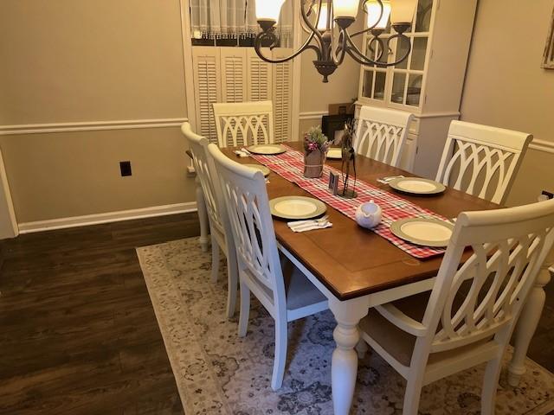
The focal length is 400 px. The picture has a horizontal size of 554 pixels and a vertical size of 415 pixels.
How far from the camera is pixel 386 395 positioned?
172 cm

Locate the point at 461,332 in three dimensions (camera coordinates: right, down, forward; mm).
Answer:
(599, 405, 1310)

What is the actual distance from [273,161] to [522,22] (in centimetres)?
199

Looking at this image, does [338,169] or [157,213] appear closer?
[338,169]

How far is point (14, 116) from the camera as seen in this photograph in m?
2.90

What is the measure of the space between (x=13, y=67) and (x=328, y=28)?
2.28 metres

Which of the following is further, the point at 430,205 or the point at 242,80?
the point at 242,80

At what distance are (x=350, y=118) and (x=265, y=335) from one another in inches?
96.8

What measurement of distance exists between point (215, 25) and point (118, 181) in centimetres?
148

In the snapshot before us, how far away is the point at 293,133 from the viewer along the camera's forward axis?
3.81m

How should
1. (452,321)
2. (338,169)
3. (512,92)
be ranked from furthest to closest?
(512,92) → (338,169) → (452,321)

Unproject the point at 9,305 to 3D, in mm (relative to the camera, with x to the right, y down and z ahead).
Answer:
(-1502, 551, 2266)

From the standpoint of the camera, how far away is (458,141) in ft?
7.26

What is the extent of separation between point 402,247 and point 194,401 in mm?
1064

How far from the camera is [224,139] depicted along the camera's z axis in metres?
2.90

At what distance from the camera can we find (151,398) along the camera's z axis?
1.71 meters

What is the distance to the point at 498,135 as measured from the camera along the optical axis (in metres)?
2.01

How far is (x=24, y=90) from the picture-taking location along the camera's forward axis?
2863mm

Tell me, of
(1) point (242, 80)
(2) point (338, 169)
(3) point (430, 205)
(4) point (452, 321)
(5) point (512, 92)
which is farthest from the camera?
(1) point (242, 80)

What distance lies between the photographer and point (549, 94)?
267cm

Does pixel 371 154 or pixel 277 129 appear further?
pixel 277 129

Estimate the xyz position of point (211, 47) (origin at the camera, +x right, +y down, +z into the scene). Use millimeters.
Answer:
(-525, -1283, 3246)

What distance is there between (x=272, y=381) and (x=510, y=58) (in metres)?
2.73
